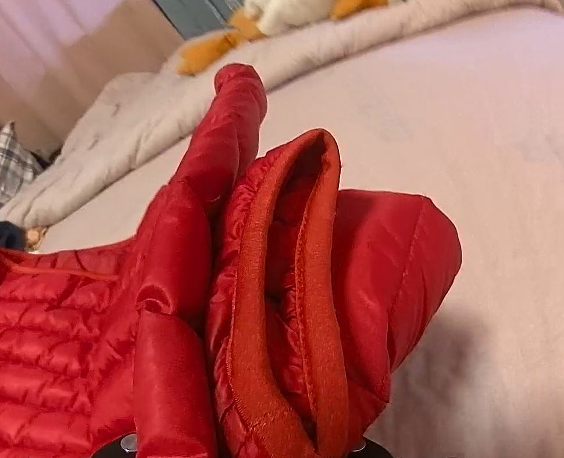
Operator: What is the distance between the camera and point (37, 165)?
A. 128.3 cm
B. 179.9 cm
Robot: A
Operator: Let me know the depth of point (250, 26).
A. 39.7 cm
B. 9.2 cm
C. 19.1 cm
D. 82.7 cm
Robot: D
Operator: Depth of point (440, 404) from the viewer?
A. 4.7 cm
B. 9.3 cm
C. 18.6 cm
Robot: C
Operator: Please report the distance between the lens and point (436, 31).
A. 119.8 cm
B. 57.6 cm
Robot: B
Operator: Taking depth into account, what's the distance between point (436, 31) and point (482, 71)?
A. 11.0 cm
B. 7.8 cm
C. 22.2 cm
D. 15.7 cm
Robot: C
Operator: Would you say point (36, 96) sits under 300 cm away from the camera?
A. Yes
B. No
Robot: A
